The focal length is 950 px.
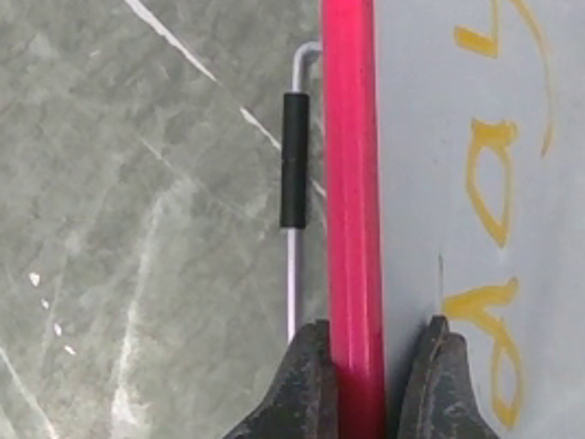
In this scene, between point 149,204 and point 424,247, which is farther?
point 149,204

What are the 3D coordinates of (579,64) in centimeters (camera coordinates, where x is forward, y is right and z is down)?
(24.8, 7.8, -4.2)

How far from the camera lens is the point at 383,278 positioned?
12.7cm

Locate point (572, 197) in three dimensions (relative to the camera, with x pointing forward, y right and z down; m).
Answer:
(0.232, 0.071, -0.006)

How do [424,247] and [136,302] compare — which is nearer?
[424,247]

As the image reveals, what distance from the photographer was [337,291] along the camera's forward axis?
12.5 centimetres

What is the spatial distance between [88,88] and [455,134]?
243 mm

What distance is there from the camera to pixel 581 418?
22.9 centimetres

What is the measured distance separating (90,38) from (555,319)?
0.761 feet

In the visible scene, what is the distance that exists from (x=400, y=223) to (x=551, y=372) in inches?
3.53

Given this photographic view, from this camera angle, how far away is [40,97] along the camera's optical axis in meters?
0.372

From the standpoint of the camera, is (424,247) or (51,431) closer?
(424,247)

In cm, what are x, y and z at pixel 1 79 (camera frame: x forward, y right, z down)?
(37.2, -10.7, -5.2)

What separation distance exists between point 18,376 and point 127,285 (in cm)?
5.1

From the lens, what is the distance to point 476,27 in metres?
0.171

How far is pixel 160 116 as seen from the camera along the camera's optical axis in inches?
14.74

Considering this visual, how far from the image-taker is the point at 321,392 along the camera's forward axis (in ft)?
0.360

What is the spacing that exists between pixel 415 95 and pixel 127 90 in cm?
24.8

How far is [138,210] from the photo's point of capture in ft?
1.219

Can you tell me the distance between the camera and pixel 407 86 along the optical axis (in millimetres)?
140

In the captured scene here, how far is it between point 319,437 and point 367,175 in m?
0.041
